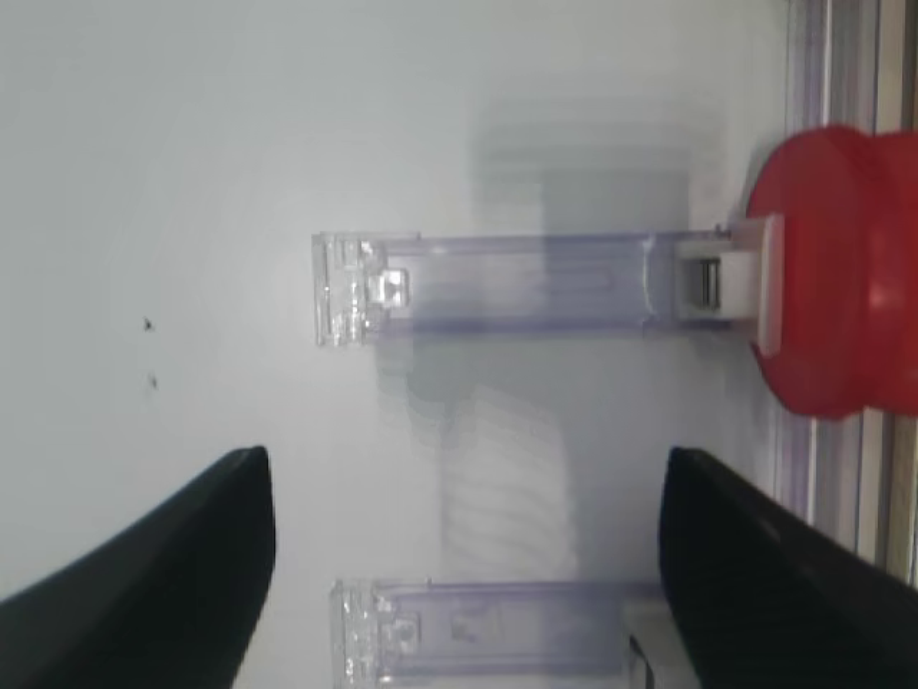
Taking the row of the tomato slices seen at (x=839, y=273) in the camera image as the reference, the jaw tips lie below it.
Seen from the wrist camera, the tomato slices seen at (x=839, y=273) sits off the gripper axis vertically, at 0.014 m up.
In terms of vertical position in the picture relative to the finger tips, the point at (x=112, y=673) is further down.
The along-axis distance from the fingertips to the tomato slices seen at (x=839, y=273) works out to 0.068 m.
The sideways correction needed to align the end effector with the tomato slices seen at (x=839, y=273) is 0.096 m right.
